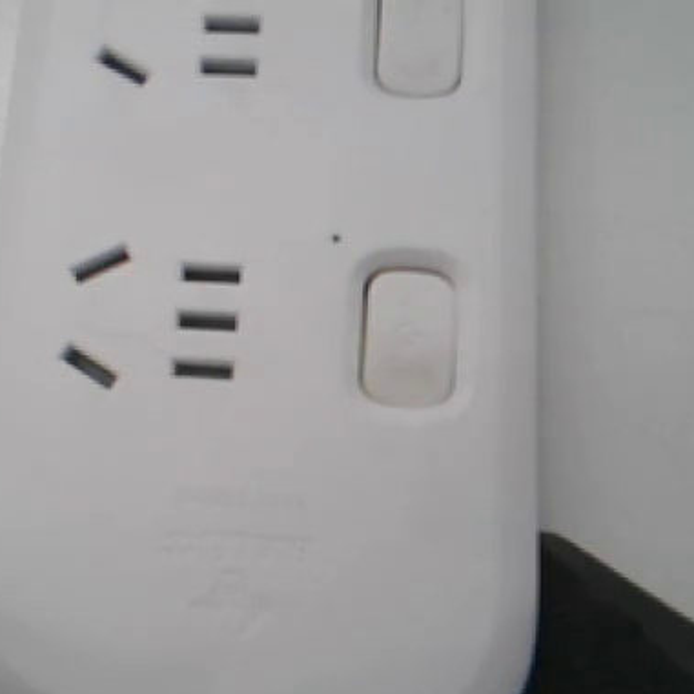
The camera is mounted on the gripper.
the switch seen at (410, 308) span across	1.1 cm.
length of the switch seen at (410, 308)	1.7 cm.
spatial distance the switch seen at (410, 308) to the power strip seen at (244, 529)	3.4 cm.
